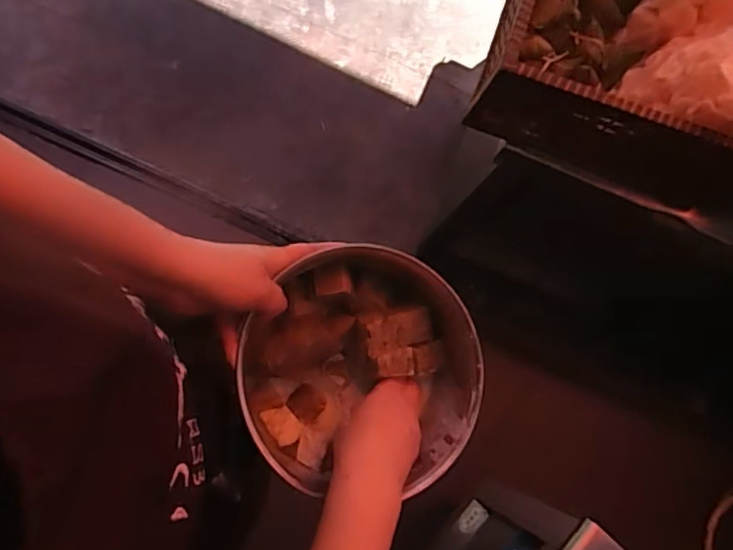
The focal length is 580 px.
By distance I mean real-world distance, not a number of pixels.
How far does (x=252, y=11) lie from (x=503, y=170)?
3.380 feet

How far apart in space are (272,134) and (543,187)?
2.839ft

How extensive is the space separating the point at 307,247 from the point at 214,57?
54.95 inches

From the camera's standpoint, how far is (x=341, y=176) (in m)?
1.708

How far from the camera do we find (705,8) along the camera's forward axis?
0.834 m

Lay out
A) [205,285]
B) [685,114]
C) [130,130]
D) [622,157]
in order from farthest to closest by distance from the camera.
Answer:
[130,130] > [622,157] > [685,114] > [205,285]

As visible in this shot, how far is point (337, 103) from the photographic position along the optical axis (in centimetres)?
172.6

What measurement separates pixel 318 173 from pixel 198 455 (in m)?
1.415

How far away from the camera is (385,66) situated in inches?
70.01

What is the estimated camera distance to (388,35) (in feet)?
5.882

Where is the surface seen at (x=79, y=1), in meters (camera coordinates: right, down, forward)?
(-0.838, -0.797, 1.646)

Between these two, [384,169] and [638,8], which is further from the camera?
[384,169]

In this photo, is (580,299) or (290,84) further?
(290,84)

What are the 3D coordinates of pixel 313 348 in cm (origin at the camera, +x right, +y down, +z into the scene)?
(-4.9, 6.7, 53.1)

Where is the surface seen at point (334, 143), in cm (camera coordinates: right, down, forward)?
(-9.5, -38.7, 171.5)

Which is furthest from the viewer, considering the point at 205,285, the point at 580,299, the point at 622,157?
the point at 580,299

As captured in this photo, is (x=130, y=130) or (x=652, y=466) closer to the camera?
(x=652, y=466)

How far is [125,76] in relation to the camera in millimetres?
1641

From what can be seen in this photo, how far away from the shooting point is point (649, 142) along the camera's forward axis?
0.817 metres

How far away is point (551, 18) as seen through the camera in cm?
86.3

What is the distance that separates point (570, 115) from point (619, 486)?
1.058m

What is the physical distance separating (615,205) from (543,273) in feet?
0.998

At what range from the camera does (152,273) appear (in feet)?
1.324
